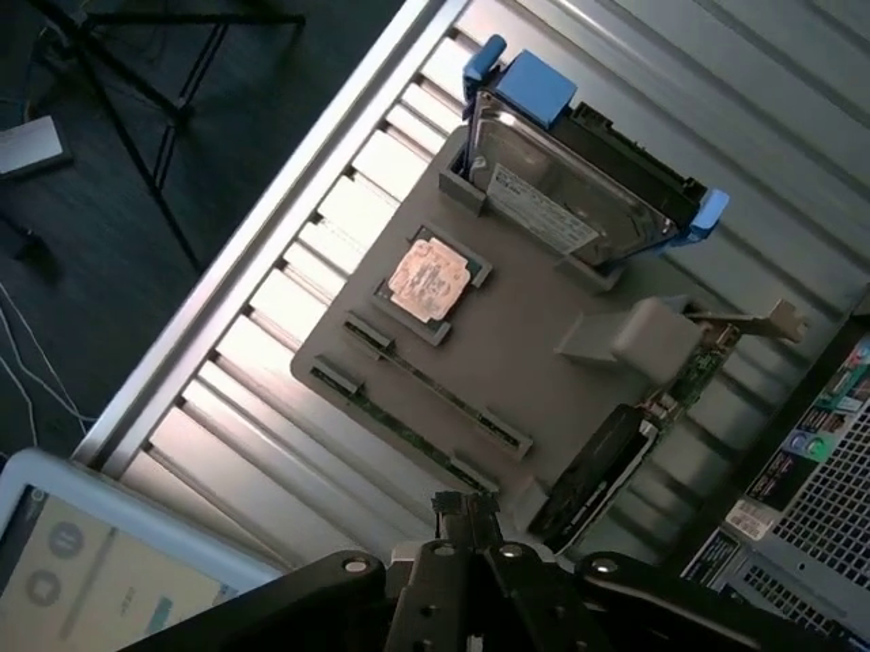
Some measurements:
(1) Scanning the photo bottom row first and moving up, which gets encountered later, the processor chip at 427,284 or the tablet?
Solution: the processor chip
(2) If someone pokes the left side of the processor chip at 427,284 from the camera's perspective, does it slide farther or closer with respect to the tablet?
Solution: farther
(3) Scanning the photo from right to left, which object comes up first: the tablet or the processor chip at 427,284?
Solution: the processor chip
(4) Would a line sliding down from the top of the photo reach the processor chip at 427,284 before the tablet?
Solution: yes
